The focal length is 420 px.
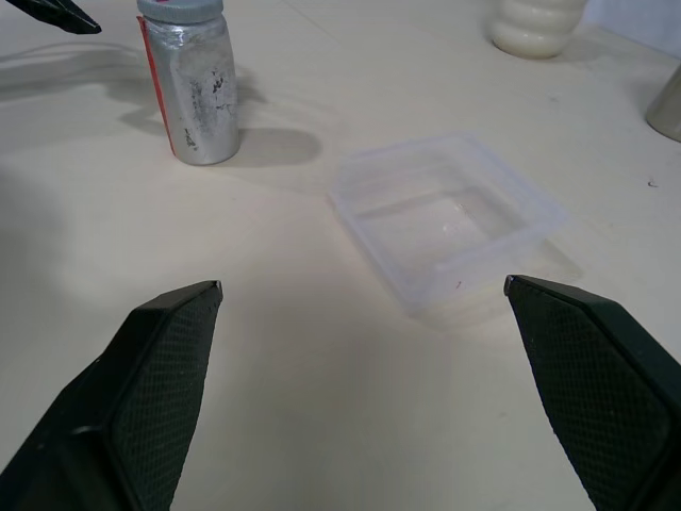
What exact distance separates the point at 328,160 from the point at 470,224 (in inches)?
4.93

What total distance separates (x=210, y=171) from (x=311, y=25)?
1.066ft

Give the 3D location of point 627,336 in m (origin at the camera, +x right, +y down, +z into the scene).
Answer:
(0.047, 0.013, 0.067)

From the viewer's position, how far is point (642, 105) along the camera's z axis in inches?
18.48

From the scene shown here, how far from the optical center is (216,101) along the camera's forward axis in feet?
0.989

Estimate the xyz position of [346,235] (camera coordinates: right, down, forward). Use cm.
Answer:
(0.9, -1.3, 29.3)

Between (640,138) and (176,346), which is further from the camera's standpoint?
(640,138)

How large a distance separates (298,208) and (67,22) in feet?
0.738

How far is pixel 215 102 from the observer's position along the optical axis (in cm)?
30.1

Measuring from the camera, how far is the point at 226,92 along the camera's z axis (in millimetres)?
303

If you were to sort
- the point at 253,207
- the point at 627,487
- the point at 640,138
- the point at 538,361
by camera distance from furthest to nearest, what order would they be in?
the point at 640,138 → the point at 253,207 → the point at 538,361 → the point at 627,487

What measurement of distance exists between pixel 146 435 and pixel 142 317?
0.020m

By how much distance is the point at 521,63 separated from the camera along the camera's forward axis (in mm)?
523

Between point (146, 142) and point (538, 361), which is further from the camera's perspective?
point (146, 142)

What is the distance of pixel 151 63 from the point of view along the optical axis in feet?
0.914

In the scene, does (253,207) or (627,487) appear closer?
(627,487)

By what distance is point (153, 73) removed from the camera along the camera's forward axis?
28.3 centimetres

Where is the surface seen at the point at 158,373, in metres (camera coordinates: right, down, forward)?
(-0.028, 0.019, 0.067)

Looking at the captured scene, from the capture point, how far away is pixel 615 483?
0.064 m

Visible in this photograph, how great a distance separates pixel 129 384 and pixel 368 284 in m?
0.211

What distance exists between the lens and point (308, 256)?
277mm

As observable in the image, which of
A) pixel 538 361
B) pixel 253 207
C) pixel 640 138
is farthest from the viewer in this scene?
pixel 640 138
